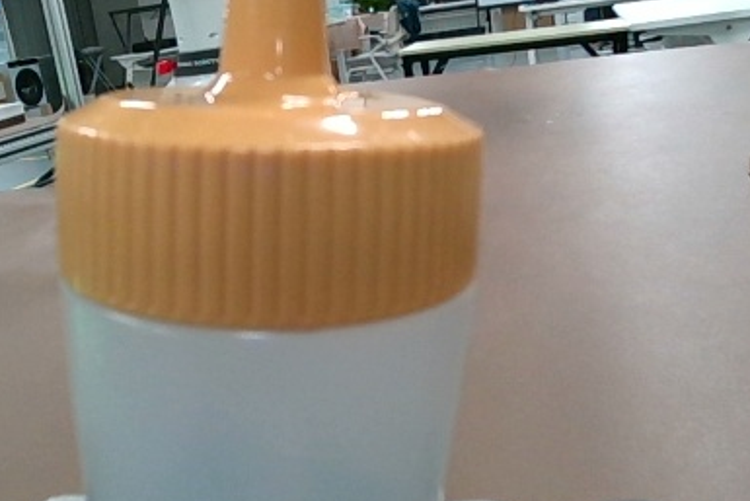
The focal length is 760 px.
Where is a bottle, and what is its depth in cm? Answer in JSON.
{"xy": [267, 227], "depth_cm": 7.4}
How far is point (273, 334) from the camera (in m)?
0.077
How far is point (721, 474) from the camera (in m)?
0.279
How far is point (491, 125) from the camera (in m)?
1.011
